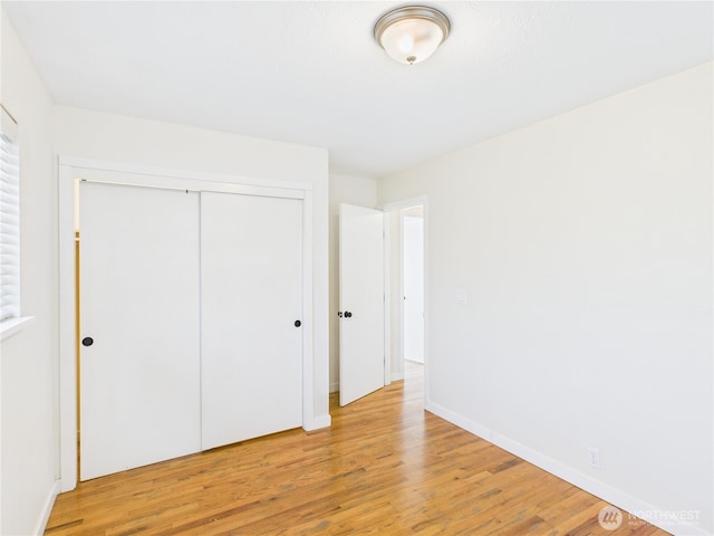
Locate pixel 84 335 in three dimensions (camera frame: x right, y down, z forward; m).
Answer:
(-1.86, 0.46, 2.53)

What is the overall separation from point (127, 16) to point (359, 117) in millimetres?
1464

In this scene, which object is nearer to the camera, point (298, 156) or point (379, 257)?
point (298, 156)

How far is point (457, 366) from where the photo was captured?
344 cm

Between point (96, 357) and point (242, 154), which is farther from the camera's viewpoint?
point (242, 154)

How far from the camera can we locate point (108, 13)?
5.14 feet

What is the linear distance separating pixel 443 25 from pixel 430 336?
2.81 meters

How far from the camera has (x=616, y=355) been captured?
2.29 meters

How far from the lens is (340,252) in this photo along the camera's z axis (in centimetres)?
387

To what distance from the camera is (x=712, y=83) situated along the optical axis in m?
1.89

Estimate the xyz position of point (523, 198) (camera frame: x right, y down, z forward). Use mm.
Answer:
(1279, -535, 2850)

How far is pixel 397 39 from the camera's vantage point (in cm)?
163

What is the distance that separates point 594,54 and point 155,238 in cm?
294

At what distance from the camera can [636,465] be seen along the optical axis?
2.19 meters

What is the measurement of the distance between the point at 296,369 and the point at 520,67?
276cm

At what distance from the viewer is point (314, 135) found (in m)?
3.02

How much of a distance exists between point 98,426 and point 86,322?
0.72m

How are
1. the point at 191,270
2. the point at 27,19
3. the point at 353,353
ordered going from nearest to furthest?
1. the point at 27,19
2. the point at 191,270
3. the point at 353,353

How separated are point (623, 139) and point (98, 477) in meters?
4.05

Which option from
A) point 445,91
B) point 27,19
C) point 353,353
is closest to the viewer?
point 27,19

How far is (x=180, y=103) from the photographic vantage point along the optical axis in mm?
2412

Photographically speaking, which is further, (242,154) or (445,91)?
(242,154)

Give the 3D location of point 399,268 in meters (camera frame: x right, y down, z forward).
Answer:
(0.55, 0.01, 4.77)
